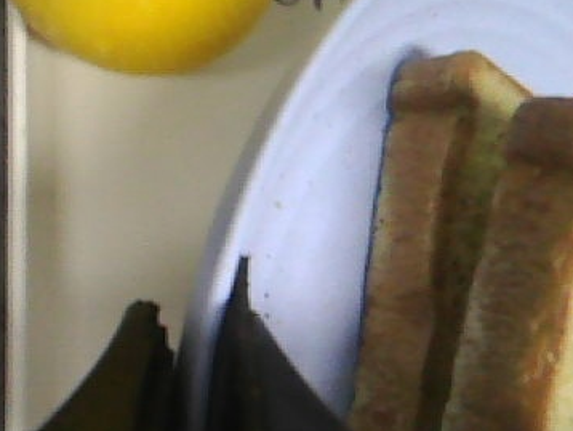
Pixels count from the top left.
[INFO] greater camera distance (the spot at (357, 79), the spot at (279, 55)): The spot at (279, 55)
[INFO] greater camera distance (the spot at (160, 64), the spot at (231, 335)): The spot at (160, 64)
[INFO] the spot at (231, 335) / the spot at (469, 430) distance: 3 inches
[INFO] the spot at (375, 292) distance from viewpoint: 7 inches
